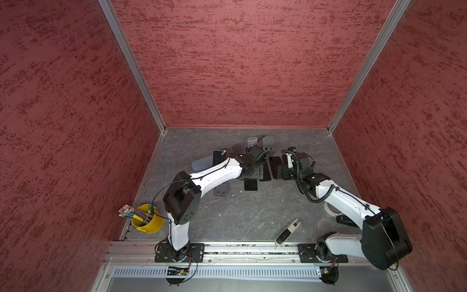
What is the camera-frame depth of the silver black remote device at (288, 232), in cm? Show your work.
Real size ≈ 15.8 cm
Opposite edges: (276, 245), (299, 218)
Apparent size = √((299 - 276)² + (245 - 218)²) = 35 px
Focal length ≈ 180 px
Depth = focal length × real size / apparent size = 180 × 15.8 / 35 = 81.3 cm
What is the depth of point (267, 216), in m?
0.860
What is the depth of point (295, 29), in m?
0.787
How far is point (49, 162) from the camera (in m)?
0.522
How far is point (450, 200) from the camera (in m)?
0.565
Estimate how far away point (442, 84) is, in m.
0.584
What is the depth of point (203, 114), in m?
1.173
